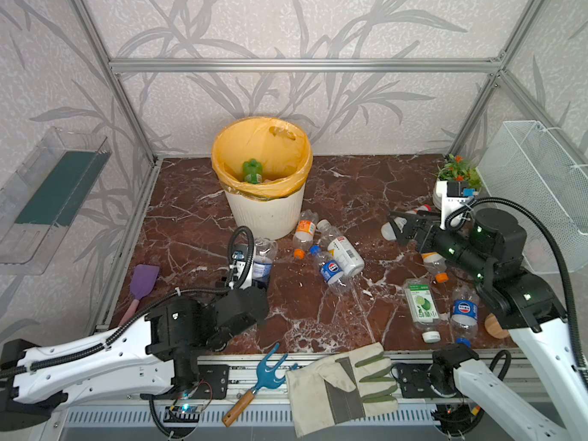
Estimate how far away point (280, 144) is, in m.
0.961
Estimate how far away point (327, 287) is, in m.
0.898
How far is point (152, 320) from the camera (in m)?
0.473
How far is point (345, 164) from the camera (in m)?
1.216
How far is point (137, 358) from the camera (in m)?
0.445
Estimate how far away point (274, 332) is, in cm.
82.8
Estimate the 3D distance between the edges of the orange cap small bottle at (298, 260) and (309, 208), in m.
0.176
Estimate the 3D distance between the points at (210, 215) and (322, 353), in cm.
54.4
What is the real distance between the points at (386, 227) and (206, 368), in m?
0.626
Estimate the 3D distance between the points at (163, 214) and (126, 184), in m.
0.187
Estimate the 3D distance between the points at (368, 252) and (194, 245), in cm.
54.3
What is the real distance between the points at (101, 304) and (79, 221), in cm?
25.5
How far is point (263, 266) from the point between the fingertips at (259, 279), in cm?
6.3
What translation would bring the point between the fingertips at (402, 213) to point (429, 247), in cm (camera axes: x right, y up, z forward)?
2.2, -5.8, -8.3
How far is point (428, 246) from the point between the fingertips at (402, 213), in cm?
10.5
